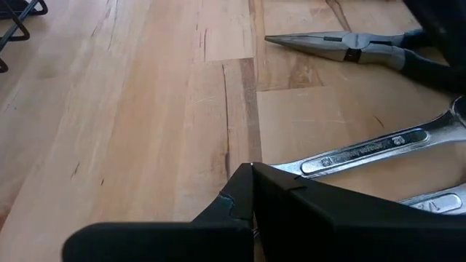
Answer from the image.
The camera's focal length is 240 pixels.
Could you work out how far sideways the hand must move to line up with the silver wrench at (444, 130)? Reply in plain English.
To be in line with the silver wrench at (444, 130), the fingertips should slide 0.075 m to the right.

